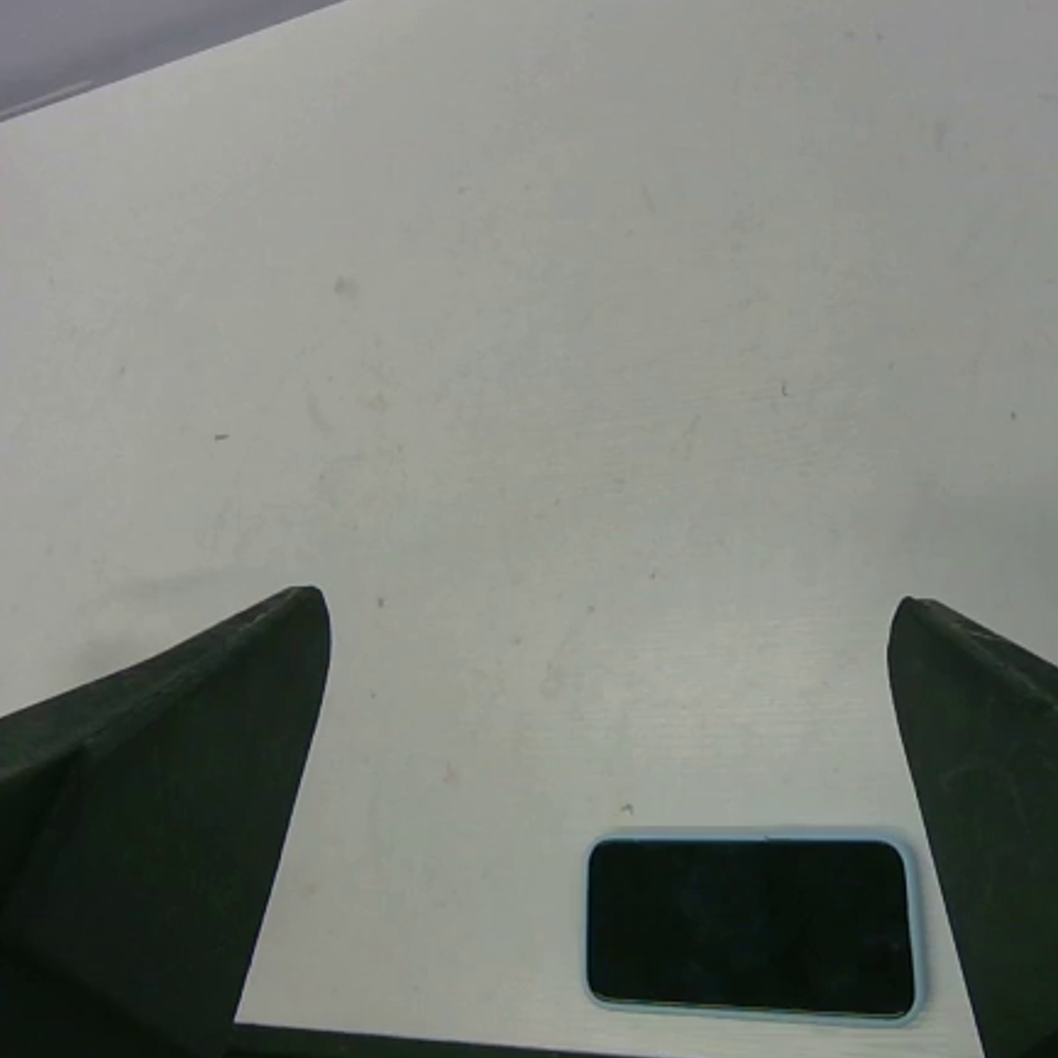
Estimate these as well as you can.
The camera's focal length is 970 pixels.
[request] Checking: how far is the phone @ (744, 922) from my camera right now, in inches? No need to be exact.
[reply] 17
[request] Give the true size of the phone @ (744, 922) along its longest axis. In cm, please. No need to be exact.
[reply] 15
